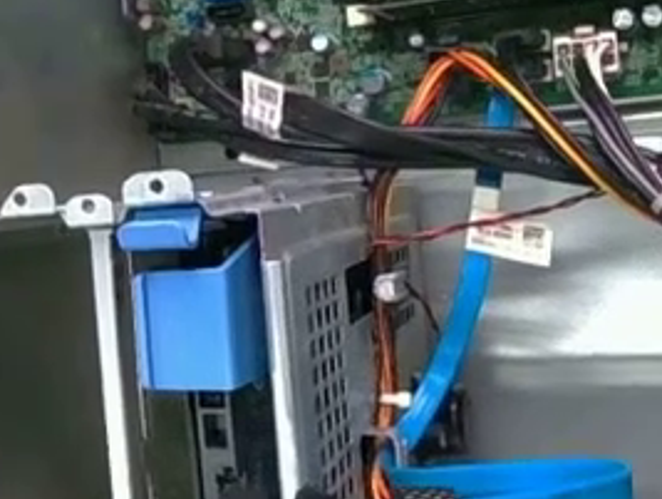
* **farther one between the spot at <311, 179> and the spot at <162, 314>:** The spot at <311, 179>
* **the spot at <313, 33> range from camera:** 0.344 m
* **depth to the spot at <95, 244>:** 0.223 m
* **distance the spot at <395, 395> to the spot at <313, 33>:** 0.132 m
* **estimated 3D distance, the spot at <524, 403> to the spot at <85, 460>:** 0.151 m
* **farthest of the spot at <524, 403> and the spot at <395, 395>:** The spot at <524, 403>
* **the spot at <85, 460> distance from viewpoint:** 0.316 m
